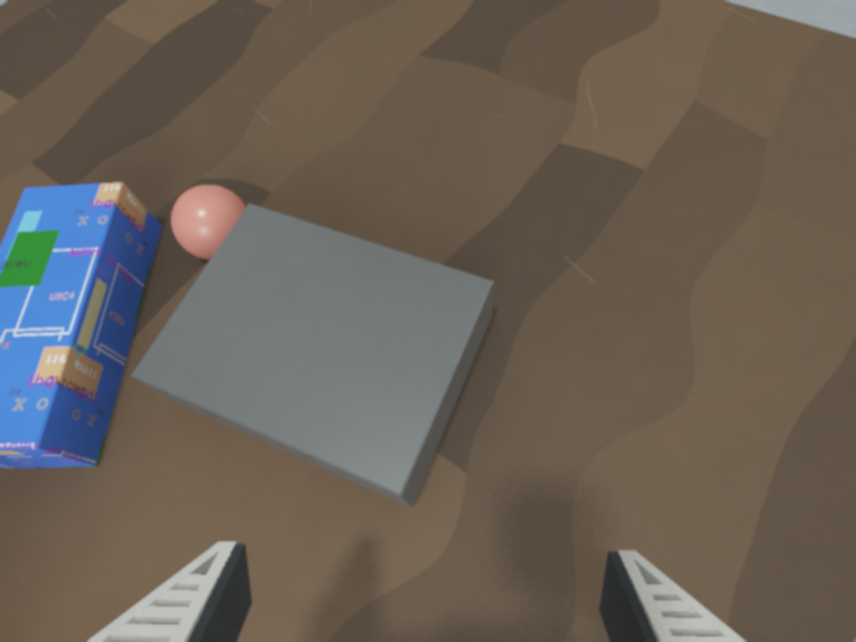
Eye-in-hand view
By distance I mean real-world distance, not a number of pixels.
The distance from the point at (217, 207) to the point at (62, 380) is 10 centimeters.
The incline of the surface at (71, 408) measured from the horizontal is 90 deg.
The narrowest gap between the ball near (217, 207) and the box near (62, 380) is 2 centimeters.
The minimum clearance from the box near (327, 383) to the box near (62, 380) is 3 centimeters.
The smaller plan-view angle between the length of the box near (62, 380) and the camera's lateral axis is 90 deg.
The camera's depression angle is 63 deg.
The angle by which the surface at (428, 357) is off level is 0 deg.
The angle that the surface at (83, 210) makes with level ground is 0 deg.
